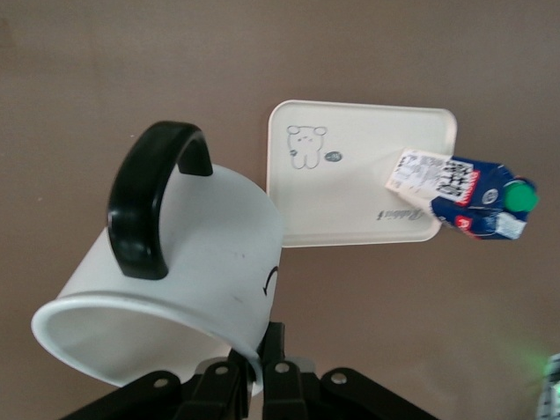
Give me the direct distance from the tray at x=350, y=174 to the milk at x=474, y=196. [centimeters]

Roughly 18.3 centimeters.

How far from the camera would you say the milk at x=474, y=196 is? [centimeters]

It's 40.2 centimeters away.

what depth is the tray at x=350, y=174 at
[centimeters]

Roughly 53.4 centimeters from the viewpoint.

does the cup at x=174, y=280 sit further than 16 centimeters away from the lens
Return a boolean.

False

